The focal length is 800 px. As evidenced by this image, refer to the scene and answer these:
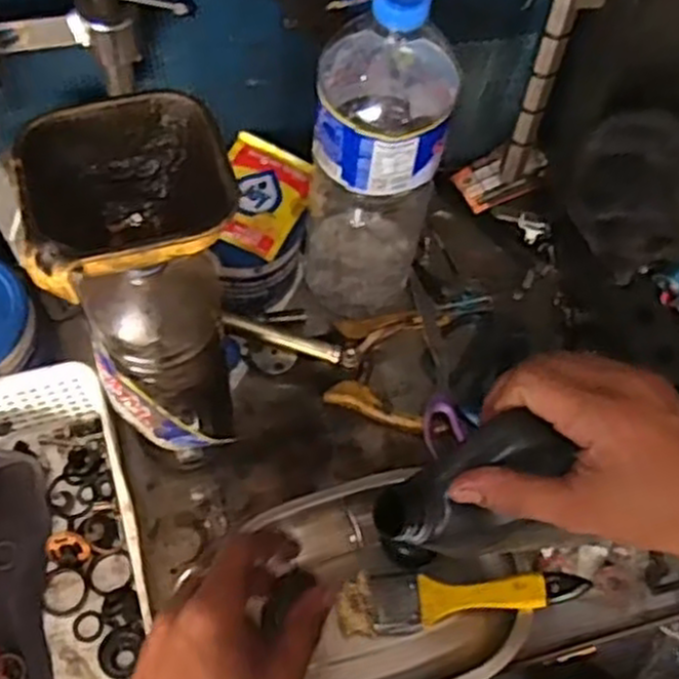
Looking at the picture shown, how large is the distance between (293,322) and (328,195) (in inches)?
5.86

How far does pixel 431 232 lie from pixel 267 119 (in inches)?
7.77

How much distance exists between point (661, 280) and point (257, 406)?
34.1 cm

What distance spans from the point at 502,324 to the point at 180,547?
323mm

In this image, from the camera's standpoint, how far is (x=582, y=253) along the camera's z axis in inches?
26.65

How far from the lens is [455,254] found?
72.9cm

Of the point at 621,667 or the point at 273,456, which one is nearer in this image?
the point at 273,456

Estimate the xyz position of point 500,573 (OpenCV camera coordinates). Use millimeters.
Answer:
(114, 167, 571)

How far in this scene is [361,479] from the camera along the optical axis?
1.998 ft

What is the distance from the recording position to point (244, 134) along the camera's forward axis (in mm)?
633

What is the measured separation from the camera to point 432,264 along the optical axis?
2.377ft

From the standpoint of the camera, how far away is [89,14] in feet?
1.560

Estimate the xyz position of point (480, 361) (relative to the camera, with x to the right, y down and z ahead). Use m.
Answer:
(0.120, 0.019, 0.683)

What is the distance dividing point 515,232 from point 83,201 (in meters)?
0.443

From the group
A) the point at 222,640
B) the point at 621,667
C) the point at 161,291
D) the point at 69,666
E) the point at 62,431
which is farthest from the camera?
the point at 621,667

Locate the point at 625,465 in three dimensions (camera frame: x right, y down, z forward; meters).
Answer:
(0.136, 0.060, 0.385)

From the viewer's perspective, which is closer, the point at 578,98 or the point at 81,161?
the point at 81,161

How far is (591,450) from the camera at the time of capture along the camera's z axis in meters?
0.391

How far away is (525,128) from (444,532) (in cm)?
35.1

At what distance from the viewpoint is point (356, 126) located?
0.473m

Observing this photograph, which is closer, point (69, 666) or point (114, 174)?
point (114, 174)

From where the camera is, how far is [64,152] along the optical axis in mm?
376

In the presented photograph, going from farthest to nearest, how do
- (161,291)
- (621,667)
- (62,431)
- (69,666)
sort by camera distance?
(621,667), (62,431), (69,666), (161,291)
